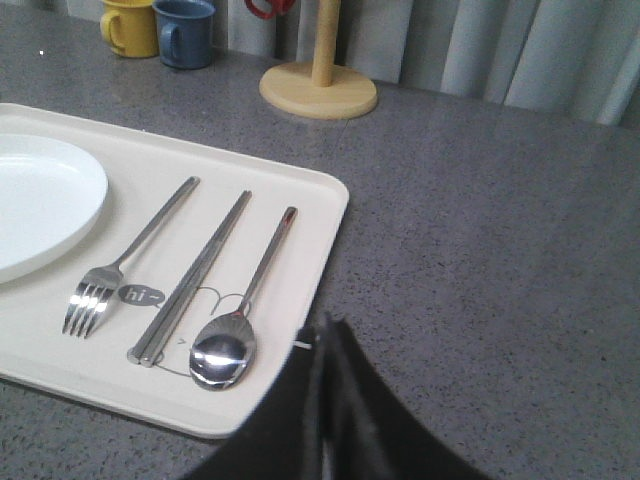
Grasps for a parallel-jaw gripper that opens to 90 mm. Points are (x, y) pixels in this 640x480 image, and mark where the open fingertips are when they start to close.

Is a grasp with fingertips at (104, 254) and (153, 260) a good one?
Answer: Yes

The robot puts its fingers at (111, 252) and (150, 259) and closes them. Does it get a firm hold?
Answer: Yes

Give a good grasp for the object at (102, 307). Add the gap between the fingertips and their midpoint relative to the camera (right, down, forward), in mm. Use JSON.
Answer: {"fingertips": [[115, 248], [152, 254]], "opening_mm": 28, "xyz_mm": [-134, 17, 362]}

